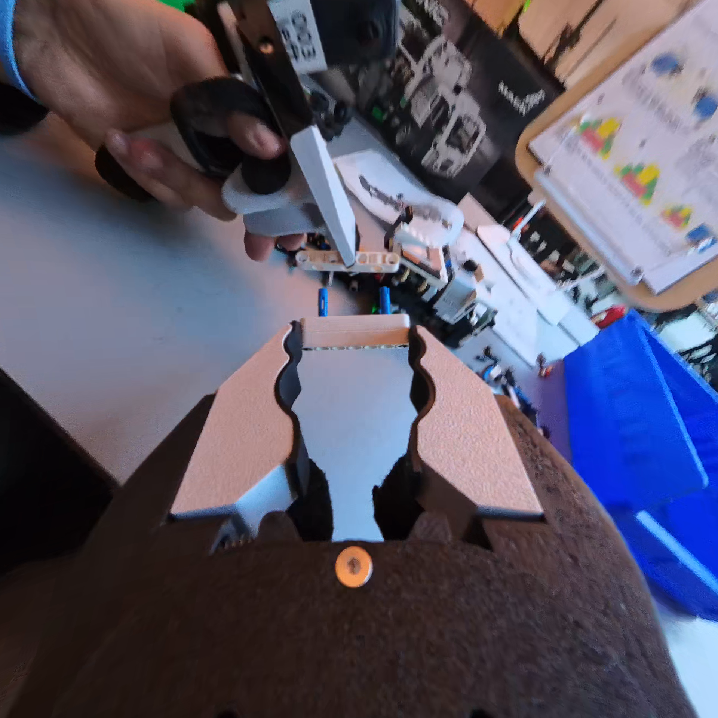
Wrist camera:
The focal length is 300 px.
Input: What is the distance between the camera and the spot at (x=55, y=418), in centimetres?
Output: Approx. 13 centimetres
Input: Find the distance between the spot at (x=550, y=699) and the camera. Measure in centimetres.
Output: Approx. 4 centimetres
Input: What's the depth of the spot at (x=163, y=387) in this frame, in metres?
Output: Approx. 0.16 metres
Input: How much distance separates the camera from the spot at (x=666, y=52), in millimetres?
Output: Approx. 403 millimetres
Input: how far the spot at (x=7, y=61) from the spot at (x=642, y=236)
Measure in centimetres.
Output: Approx. 63 centimetres
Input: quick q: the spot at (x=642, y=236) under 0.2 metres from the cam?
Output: Nope
